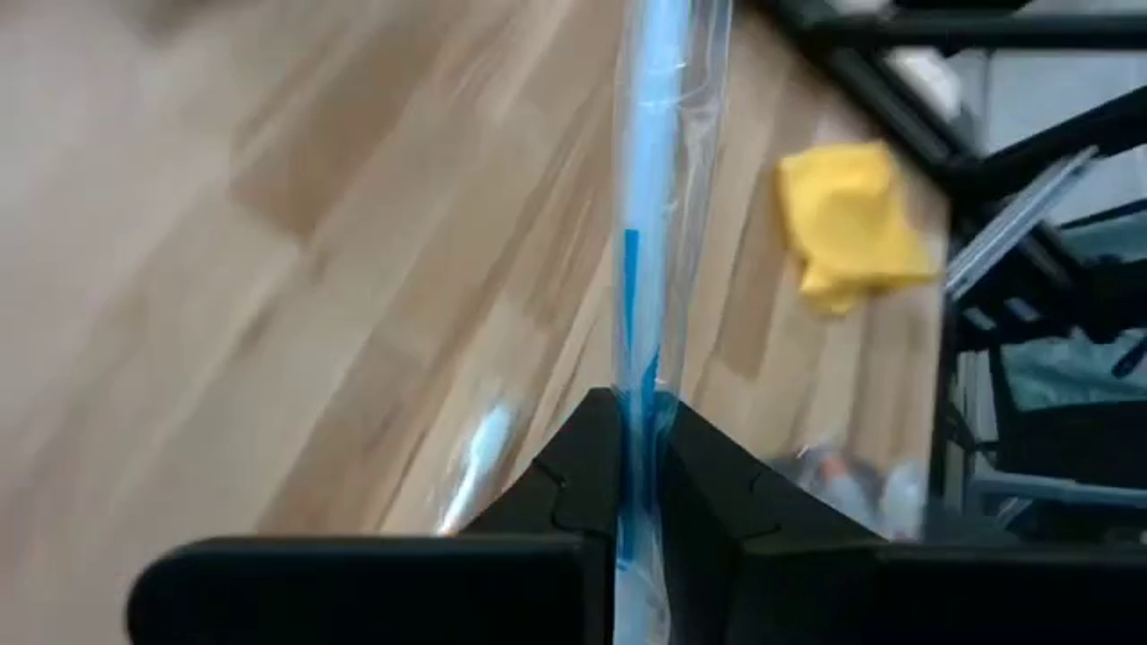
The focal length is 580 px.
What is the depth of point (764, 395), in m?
0.38
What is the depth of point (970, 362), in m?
2.19
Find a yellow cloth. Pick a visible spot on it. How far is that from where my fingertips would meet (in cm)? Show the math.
Where the fingertips would meet: pixel (630, 428), depth ≈ 11.0 cm
Yellow cloth: pixel (853, 239), depth ≈ 42.7 cm
Ahead = object depth - fingertip depth = 42.7 - 11.0 = 31.7 cm
Right of the fingertips ≈ 19.4 cm
Down from the fingertips ≈ -8.4 cm
Straight-line distance = sqrt(ahead^2 + right^2 + down^2) = sqrt(31.7^2 + 19.4^2 + (-8.4)^2) = 38.1 cm
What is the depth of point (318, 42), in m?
0.28
